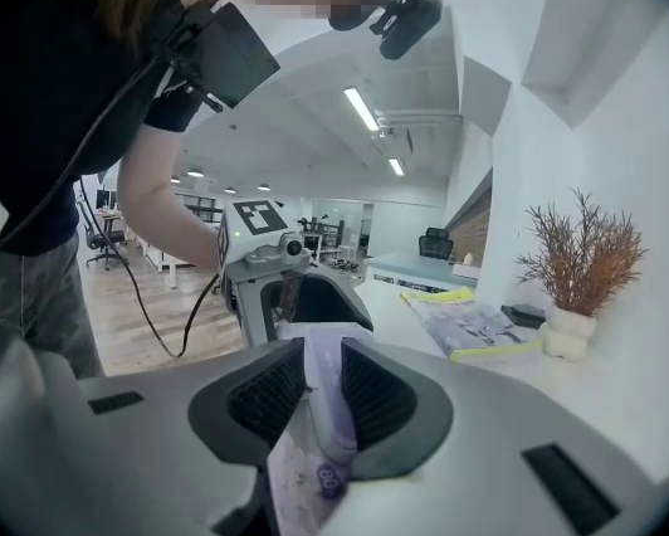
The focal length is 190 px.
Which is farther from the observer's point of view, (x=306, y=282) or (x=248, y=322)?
(x=306, y=282)

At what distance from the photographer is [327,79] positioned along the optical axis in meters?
2.179

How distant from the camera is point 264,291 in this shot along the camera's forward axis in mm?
171

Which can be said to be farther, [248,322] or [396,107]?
[396,107]

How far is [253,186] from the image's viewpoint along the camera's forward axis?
17.726 ft

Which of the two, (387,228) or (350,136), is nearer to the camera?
(350,136)

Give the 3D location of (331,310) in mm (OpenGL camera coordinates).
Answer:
(-3, -49, -221)

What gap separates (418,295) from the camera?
1.517 feet

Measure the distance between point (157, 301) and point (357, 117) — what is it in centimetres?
443.6

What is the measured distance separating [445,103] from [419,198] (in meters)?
2.693

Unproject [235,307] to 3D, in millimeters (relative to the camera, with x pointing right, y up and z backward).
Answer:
(-106, -45, -189)

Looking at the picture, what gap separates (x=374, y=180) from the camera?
495.1 cm

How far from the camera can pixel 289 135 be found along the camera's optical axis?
3.897m

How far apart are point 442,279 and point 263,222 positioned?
1.050 metres

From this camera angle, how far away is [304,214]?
17.051 ft

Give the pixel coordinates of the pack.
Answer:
(309,476)

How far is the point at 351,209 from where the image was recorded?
494.9 cm

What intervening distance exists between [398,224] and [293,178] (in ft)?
11.028
